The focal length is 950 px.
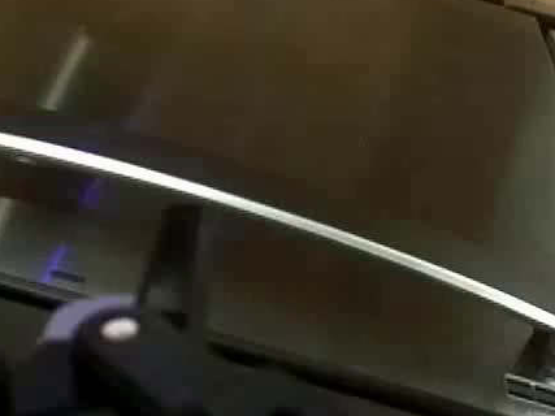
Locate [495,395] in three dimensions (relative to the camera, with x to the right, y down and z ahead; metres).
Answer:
(0.099, 0.085, 0.436)

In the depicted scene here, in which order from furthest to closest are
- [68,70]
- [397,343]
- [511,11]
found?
[511,11], [68,70], [397,343]

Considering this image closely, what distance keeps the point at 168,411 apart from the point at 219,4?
0.825 m

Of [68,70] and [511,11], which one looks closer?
[68,70]

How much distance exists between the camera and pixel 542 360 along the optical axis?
0.459 metres

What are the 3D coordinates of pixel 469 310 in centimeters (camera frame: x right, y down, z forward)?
(9.7, 5.1, 48.3)

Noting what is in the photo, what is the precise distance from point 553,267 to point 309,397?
0.508 m

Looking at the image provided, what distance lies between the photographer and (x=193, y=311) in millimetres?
130

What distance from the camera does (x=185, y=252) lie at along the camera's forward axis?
13.8 centimetres

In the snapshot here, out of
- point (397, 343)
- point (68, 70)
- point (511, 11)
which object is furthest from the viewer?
point (511, 11)

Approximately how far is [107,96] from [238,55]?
0.166m

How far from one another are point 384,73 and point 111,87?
25.5 centimetres

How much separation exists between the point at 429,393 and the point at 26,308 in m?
0.185

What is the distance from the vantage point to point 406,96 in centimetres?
77.7

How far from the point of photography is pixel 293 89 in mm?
741

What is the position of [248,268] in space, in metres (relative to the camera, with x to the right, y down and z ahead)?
(-0.014, 0.029, 0.471)

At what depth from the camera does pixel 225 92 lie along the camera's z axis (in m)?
0.708

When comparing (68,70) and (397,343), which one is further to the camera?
(68,70)

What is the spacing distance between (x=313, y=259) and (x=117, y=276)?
9.9 cm

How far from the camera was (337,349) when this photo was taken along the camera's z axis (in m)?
0.439

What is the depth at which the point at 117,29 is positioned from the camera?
77.1cm

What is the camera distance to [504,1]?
1199 millimetres
